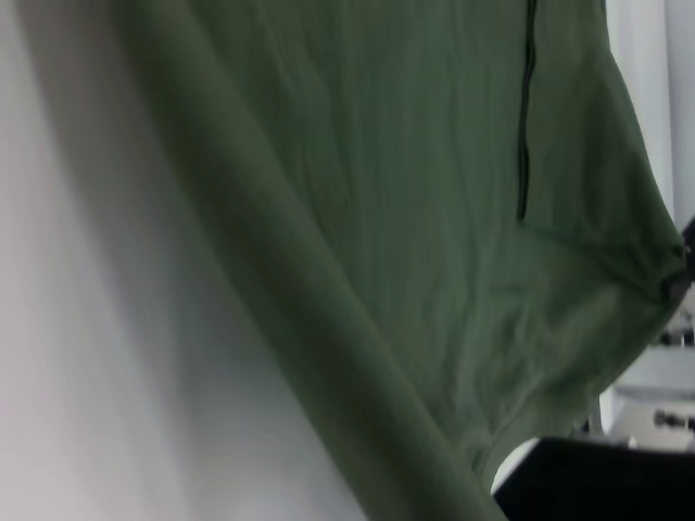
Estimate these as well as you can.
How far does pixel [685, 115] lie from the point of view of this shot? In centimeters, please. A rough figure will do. Estimated at 77 cm.
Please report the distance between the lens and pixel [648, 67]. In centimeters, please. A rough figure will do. 68 cm.
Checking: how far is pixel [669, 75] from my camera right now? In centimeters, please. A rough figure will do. 77 cm.
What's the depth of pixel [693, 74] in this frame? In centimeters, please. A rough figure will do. Close to 76 cm.
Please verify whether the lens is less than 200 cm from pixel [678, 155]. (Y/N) Y
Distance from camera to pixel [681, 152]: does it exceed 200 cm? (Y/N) N
